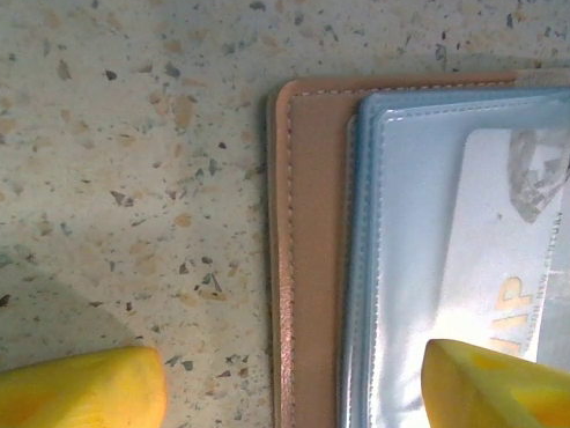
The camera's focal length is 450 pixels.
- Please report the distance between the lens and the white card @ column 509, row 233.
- 105 mm
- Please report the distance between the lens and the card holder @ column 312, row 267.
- 94 mm
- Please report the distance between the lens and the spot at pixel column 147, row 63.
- 74 mm
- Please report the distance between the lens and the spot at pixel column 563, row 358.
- 128 mm
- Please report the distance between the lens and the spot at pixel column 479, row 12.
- 98 mm
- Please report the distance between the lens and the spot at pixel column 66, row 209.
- 76 mm
